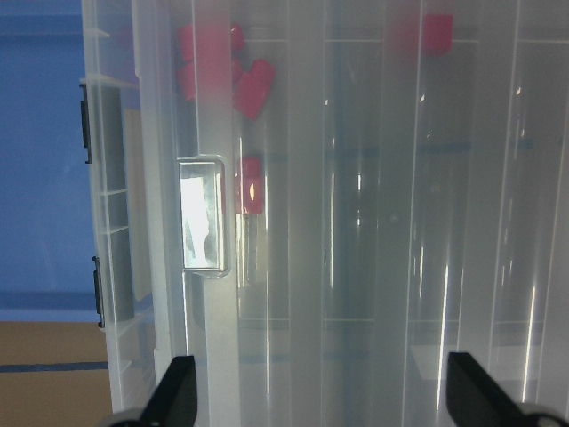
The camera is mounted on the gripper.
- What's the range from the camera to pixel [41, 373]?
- 0.490 meters
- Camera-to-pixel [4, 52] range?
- 0.427 meters
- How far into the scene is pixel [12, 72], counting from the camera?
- 0.431 meters
